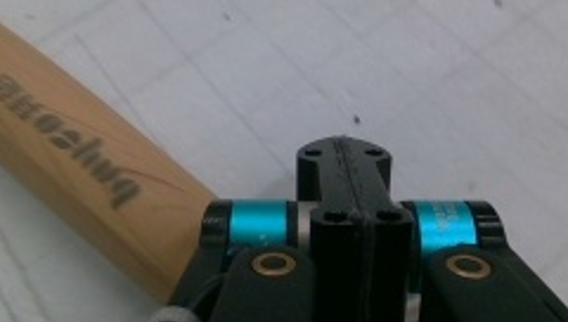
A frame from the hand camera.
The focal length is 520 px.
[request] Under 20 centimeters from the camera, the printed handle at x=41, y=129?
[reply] yep
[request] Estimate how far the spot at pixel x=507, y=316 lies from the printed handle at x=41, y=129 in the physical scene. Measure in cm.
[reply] 9.4 centimeters
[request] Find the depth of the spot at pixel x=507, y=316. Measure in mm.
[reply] 61 millimeters
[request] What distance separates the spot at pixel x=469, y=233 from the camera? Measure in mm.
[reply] 80 millimeters
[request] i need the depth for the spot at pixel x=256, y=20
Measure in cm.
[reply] 14.4 centimeters
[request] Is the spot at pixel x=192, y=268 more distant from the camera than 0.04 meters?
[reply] yep
